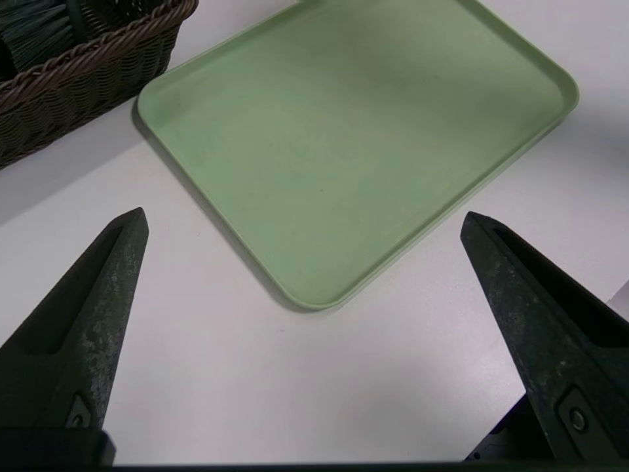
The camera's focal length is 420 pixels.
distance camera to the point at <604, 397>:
7.6cm
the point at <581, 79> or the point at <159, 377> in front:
the point at <159, 377>
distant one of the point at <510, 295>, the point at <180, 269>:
the point at <180, 269>
